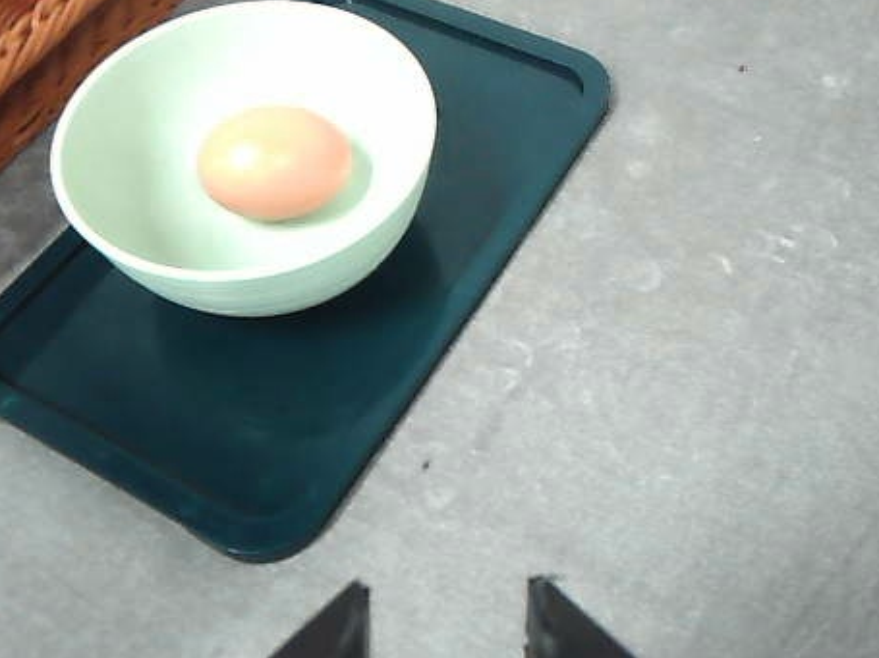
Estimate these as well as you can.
### quick q: the bowl near (140, 116) or the egg, which is smaller in real life?
The egg.

### Considering the location of the egg near (271, 161), what displacement along the camera's left/right, up/down and forward/back would the dark tray near (242, 425) need to reach it? No need to be exact.
Right by 0.01 m / up by 0.10 m / forward by 0.02 m.

### Please state how far the bowl near (140, 116) has to travel left/right, up/down and forward/back, in directions relative to the camera, to get to the egg near (271, 161). No need to be exact.
Right by 0.05 m / down by 0.02 m / back by 0.01 m.

